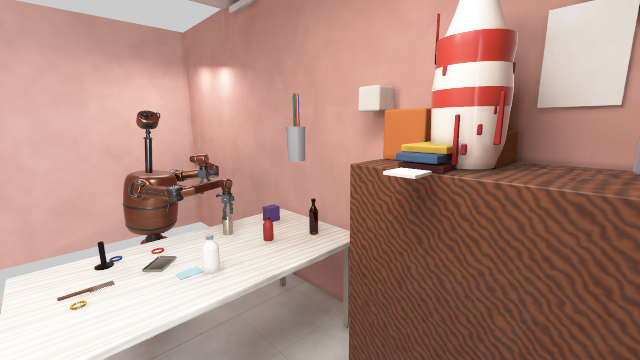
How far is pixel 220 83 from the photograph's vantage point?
3.828m

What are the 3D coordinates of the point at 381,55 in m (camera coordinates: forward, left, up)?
(2.079, -0.435, 0.880)

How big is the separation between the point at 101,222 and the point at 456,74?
466.4 centimetres

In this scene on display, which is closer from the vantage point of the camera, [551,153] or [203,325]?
[551,153]

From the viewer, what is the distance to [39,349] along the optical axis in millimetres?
1141

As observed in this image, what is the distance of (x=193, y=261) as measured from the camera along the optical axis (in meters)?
1.856

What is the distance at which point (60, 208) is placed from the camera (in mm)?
3727

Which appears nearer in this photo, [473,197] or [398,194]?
[473,197]

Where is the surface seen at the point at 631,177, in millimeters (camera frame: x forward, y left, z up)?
(1135, -1202, 10)

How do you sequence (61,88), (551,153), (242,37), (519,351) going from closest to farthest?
(519,351)
(551,153)
(242,37)
(61,88)

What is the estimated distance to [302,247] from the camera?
6.711 feet

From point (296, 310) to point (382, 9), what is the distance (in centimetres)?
249.5

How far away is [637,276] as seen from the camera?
2.842 feet

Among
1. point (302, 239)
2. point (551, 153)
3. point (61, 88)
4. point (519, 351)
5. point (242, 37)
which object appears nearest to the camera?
point (519, 351)

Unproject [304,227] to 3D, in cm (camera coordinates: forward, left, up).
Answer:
(243.5, 12.8, -39.3)

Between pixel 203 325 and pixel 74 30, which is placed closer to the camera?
pixel 203 325

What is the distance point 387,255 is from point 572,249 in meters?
0.745

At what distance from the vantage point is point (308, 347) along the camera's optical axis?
218.8 cm

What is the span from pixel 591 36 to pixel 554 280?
3.589ft

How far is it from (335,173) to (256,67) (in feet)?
5.122

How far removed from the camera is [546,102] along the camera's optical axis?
1.445 metres

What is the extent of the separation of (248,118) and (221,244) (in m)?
1.800

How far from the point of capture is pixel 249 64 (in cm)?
328.5
